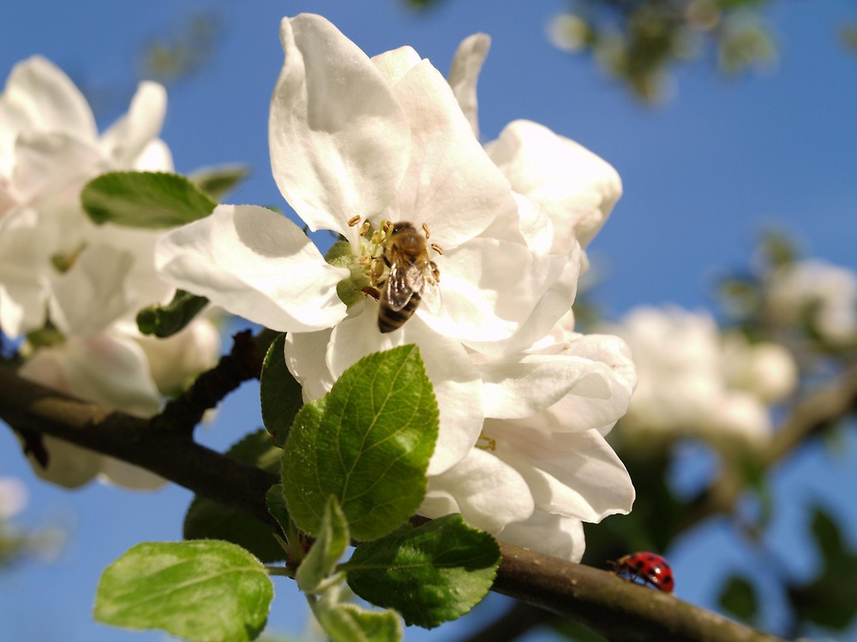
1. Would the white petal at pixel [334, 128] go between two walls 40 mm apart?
Yes.
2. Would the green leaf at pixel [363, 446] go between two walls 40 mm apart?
Yes.
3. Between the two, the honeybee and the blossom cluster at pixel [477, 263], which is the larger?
blossom cluster
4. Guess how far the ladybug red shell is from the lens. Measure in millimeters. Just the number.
176
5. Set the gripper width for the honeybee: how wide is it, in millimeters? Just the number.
6
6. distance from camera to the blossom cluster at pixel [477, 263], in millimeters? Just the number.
178
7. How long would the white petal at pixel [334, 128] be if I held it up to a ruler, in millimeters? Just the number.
26
